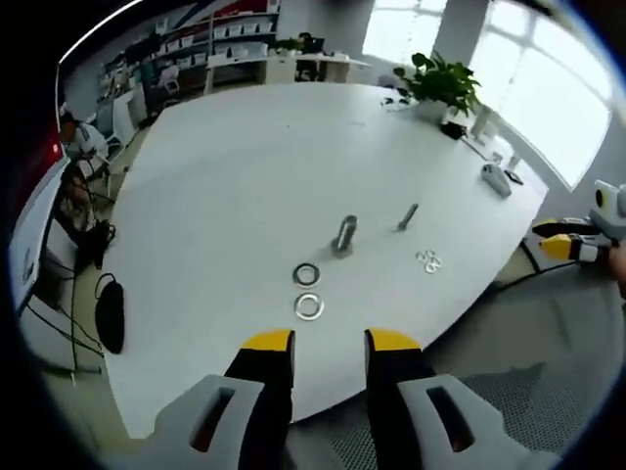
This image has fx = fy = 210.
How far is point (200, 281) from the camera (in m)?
0.24
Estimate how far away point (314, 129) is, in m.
0.52
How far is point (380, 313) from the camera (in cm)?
25.3
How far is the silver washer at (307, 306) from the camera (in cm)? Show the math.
Physical span ≈ 3.5 cm
Endpoints: (294, 306), (323, 306)
Apparent span = 323 - 294 = 29 px
Distance from the camera = focal length · physical span / apparent span = 210 · 3.5 / 29 = 25.3 cm
